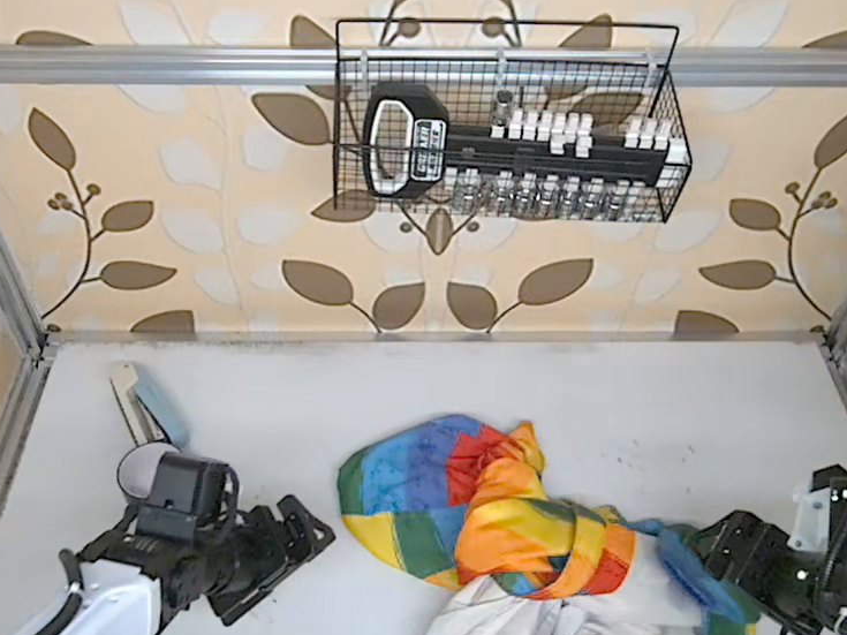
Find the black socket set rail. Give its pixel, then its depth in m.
(520, 163), 0.850 m
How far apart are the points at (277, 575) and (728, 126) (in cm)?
73.9
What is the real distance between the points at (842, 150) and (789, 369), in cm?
31.0
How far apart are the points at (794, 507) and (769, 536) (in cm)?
4.6
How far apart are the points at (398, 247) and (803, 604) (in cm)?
67.4
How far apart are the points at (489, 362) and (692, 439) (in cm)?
30.4
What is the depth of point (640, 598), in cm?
91.2
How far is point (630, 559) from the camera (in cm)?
90.2
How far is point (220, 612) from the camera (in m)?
0.808
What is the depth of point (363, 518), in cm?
101.4
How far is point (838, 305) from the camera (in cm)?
122.2
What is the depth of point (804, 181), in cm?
106.8
